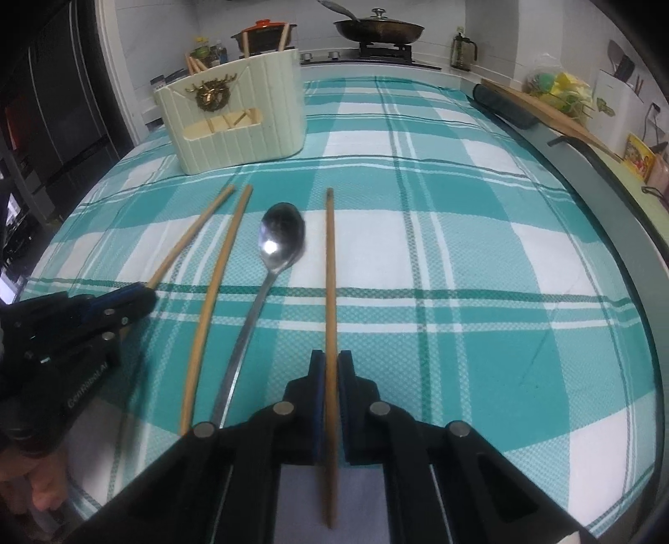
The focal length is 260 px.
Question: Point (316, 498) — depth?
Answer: 8.6 cm

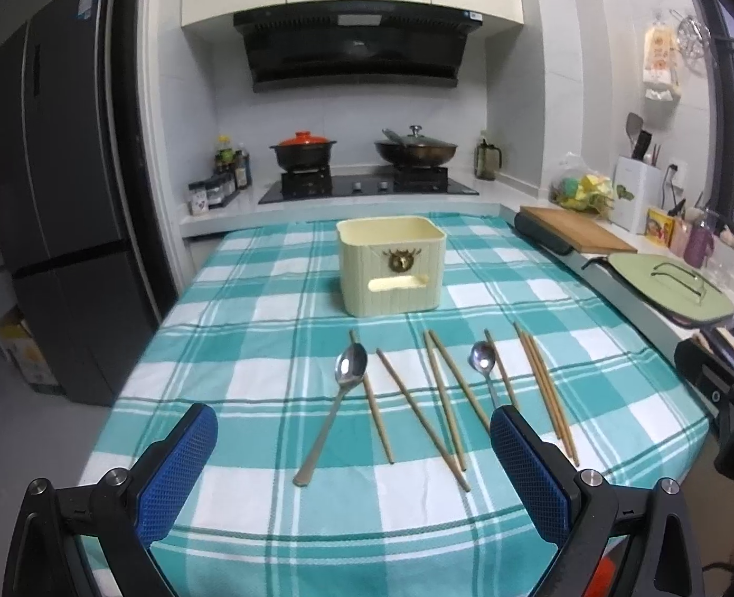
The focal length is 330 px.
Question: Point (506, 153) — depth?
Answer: 123.9 cm

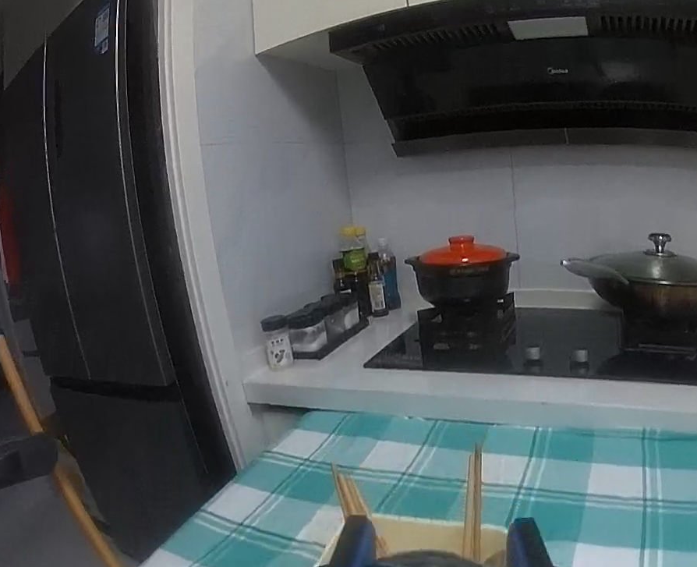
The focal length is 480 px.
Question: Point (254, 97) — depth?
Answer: 105.0 cm

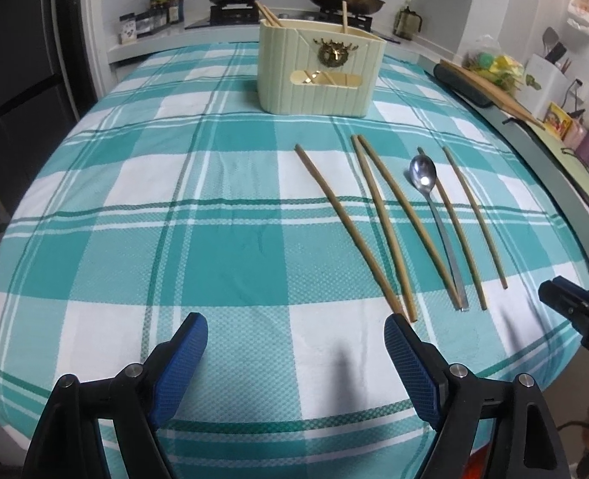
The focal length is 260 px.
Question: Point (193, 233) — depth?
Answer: 19.5 cm

